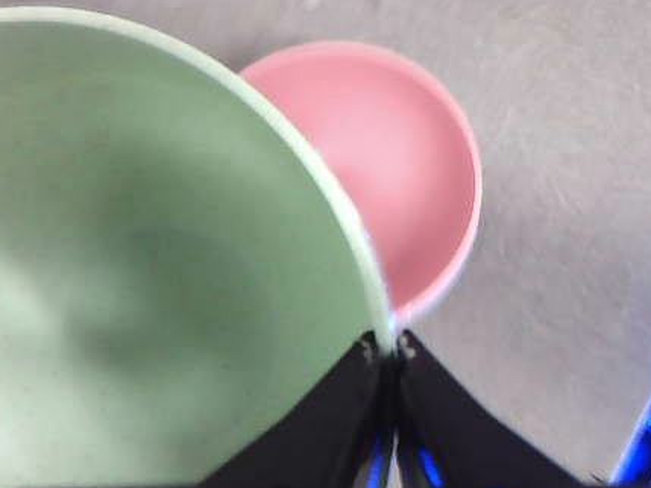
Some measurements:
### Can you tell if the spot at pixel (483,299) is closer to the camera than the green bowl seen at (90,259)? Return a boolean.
False

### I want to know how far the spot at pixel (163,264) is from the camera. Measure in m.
0.180 m.

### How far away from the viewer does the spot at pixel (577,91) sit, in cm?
40.7 cm.

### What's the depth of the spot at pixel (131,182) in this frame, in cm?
17.0 cm.

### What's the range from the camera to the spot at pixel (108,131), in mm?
161 mm.

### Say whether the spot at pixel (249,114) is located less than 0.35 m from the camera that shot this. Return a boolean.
True

